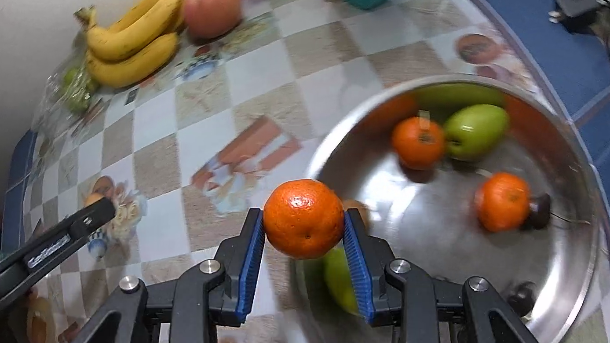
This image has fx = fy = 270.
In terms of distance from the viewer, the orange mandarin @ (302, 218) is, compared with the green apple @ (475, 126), closer.
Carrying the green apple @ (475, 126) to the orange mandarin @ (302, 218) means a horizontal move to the left in the frame.
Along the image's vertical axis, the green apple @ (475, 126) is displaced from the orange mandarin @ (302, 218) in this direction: up.
